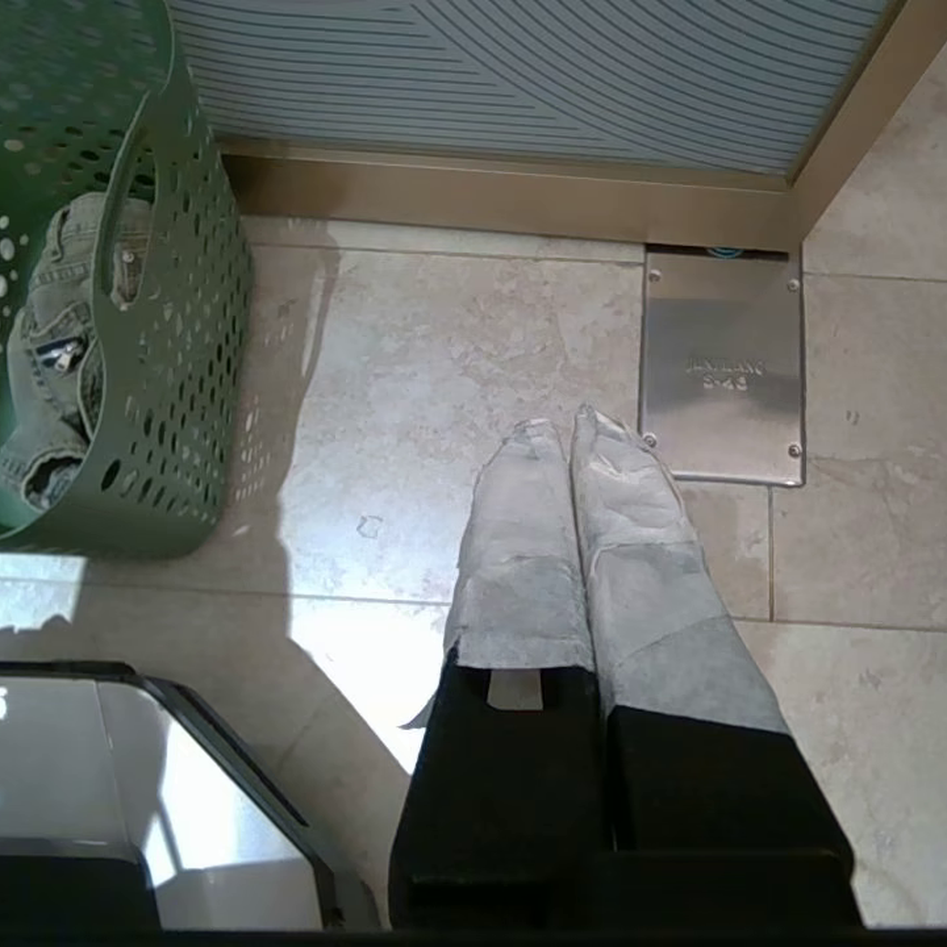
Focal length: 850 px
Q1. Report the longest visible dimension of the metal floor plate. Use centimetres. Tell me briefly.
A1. close to 22.4 centimeters

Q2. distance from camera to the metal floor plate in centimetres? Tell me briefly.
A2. About 80.1 centimeters from the camera.

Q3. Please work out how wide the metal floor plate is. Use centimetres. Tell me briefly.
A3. Maybe 15.5 centimeters.

